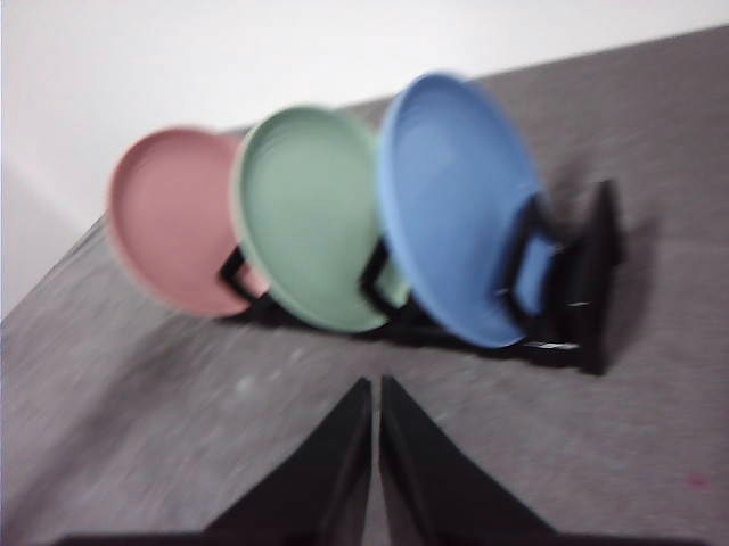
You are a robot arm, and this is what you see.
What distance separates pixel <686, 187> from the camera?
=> 44.0 cm
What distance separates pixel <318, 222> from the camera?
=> 44.1 cm
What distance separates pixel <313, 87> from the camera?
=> 87.0 cm
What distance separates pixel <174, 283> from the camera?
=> 50.4 cm
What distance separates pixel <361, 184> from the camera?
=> 48.2 cm
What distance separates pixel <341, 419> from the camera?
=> 9.9 cm
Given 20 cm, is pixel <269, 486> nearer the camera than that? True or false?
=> true
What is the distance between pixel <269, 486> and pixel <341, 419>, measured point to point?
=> 2.4 cm
